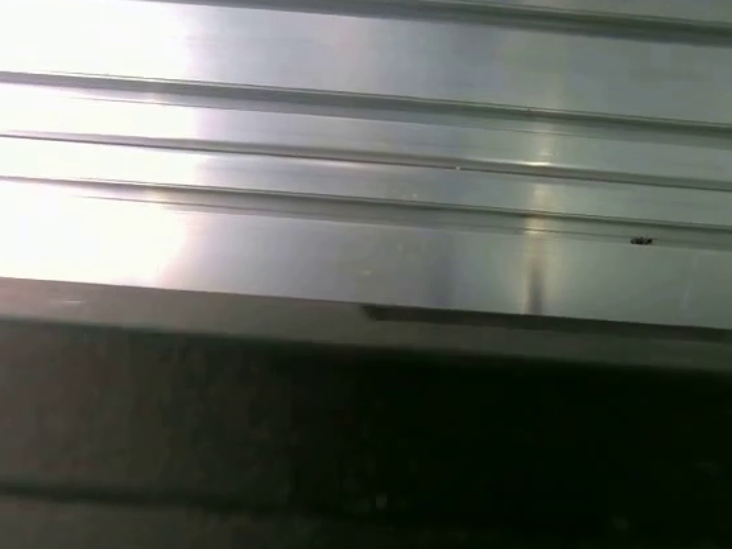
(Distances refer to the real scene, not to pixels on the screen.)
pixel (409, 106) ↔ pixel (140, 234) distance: 11.7 cm
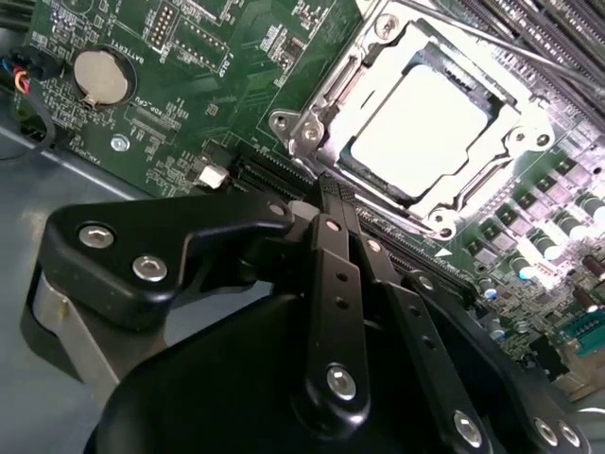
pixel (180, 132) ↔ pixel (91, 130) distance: 3.8 cm
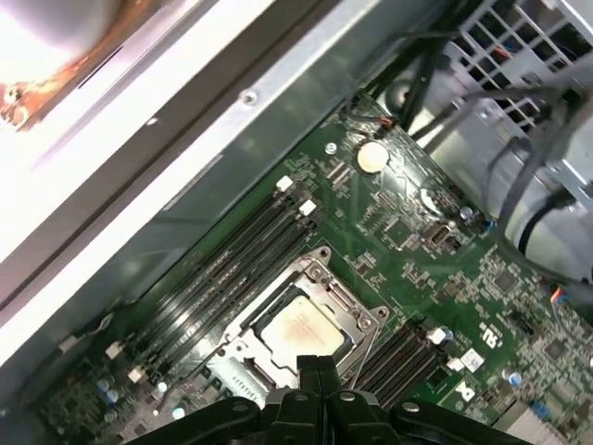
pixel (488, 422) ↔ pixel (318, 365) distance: 17.6 cm
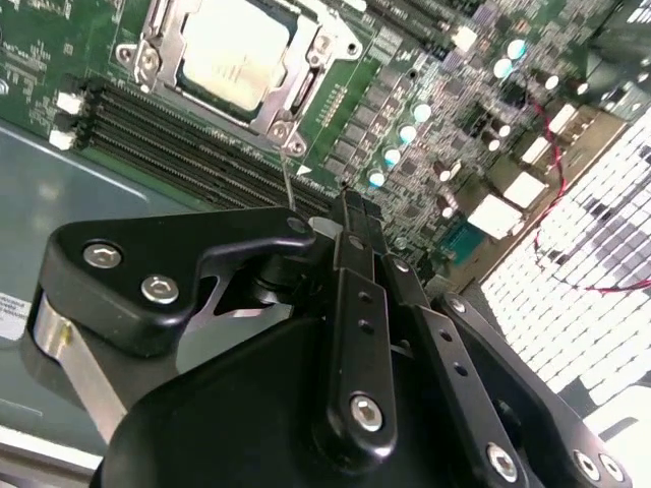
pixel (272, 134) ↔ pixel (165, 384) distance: 16.4 cm
